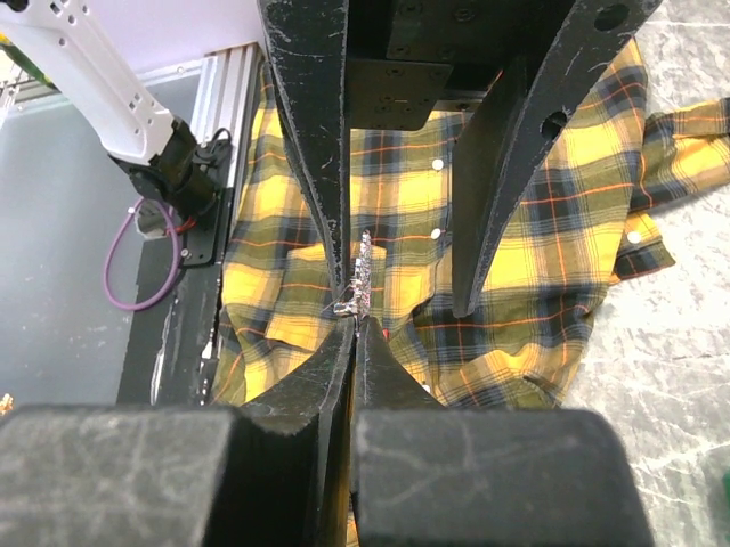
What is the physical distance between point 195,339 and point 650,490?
1.613 ft

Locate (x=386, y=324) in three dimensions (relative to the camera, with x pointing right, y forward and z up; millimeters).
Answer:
(13, 474, -56)

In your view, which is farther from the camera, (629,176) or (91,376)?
(91,376)

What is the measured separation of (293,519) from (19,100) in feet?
3.532

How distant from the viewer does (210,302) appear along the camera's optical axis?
0.556m

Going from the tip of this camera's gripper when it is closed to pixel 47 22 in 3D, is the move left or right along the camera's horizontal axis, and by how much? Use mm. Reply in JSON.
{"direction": "left", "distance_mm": 239}

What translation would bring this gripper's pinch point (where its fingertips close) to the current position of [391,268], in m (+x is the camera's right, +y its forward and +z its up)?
(0.025, 0.349, 0.022)

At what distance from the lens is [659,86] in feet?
1.717

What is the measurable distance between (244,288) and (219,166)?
222mm

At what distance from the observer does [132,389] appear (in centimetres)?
53.3

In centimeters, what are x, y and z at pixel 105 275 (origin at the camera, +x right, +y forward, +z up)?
(-36.9, 61.3, -0.5)

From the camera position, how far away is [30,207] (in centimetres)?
70.9

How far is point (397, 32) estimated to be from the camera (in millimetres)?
132

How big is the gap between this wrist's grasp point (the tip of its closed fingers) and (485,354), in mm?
283

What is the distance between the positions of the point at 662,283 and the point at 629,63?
0.885ft

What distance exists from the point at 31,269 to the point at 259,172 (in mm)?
377

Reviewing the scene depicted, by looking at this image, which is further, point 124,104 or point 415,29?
point 124,104

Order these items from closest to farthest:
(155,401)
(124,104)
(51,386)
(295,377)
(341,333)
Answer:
(295,377)
(341,333)
(124,104)
(155,401)
(51,386)

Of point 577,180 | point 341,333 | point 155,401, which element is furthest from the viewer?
point 155,401

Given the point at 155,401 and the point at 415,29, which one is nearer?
the point at 415,29

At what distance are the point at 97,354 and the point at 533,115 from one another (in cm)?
60.9

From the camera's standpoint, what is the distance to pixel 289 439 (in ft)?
0.139

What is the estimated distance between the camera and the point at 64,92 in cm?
39.8

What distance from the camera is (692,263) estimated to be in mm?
440

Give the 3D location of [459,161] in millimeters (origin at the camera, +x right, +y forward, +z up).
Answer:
(35, 183, 45)

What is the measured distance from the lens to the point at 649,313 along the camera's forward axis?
0.432 m

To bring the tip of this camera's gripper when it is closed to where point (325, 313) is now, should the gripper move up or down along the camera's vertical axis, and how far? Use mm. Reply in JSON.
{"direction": "down", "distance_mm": 28}
